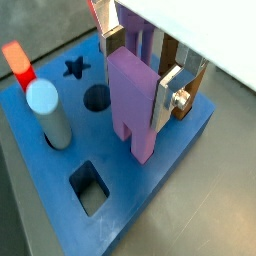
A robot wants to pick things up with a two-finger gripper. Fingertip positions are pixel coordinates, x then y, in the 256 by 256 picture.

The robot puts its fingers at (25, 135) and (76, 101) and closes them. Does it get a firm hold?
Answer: Yes

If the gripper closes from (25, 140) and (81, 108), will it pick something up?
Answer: Yes

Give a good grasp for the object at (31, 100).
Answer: [[31, 133], [72, 106]]

